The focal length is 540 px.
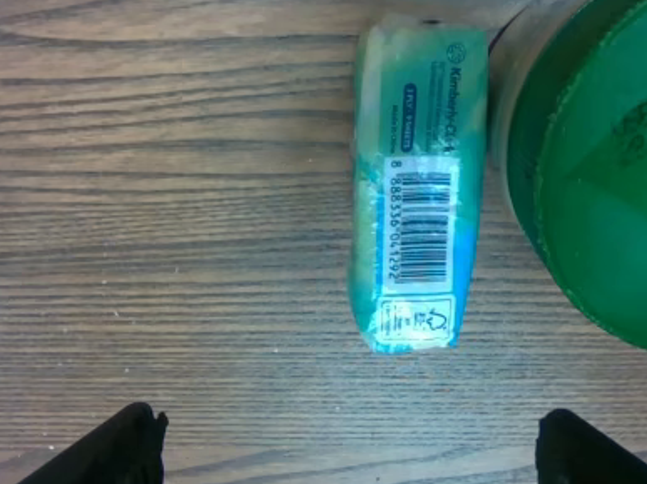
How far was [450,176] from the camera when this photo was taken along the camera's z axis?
4.60 inches

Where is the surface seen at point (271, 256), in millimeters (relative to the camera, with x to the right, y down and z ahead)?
(-17, 5, 187)

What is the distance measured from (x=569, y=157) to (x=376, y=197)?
0.154 ft

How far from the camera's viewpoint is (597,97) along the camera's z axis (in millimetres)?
76

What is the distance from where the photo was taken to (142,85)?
171 millimetres

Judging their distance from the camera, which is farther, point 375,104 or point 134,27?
point 134,27

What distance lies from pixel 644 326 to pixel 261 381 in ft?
0.484

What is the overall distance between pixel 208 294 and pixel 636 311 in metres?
0.143

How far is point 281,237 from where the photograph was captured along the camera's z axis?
18.4 cm

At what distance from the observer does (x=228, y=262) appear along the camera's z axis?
0.190 metres

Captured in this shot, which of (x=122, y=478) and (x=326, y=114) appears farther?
(x=326, y=114)

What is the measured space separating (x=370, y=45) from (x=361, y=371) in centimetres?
12.4

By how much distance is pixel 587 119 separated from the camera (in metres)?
0.078

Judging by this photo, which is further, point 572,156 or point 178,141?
point 178,141

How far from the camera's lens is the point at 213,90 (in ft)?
0.552

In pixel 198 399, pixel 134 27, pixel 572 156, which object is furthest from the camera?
pixel 198 399

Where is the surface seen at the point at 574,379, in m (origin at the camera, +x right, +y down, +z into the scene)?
(0.090, 0.049, 0.188)

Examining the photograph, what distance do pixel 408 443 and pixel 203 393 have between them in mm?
81

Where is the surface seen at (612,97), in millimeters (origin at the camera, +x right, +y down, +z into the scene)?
(43, -21, 76)

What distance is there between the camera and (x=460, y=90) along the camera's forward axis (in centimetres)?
11.0

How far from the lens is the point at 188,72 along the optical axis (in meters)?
0.168

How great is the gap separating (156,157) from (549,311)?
14.0 cm

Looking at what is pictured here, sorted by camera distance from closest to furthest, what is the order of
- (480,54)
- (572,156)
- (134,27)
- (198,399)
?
1. (572,156)
2. (480,54)
3. (134,27)
4. (198,399)
